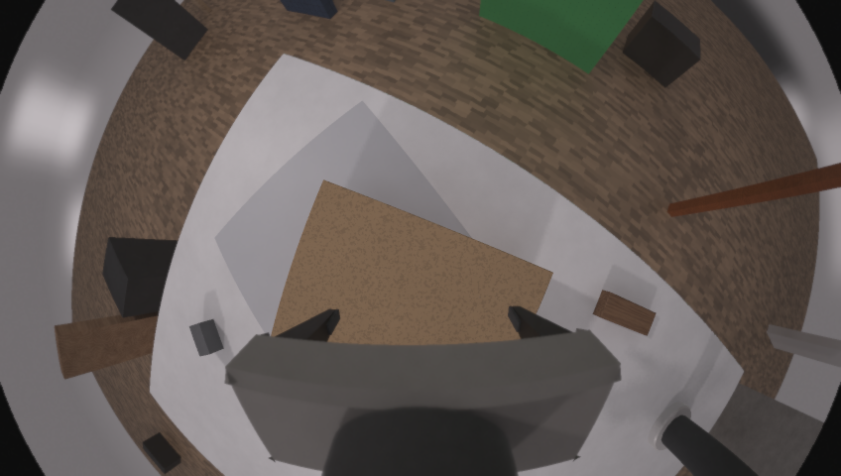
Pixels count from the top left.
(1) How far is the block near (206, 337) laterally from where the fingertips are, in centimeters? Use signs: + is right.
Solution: -31.6
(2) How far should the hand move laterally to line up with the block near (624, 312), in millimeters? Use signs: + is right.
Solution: 237
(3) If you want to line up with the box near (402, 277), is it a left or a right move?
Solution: left
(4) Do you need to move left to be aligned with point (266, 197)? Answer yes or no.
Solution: Yes.
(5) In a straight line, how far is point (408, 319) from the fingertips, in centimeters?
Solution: 9.2
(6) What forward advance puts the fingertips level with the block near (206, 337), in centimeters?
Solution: 12.8
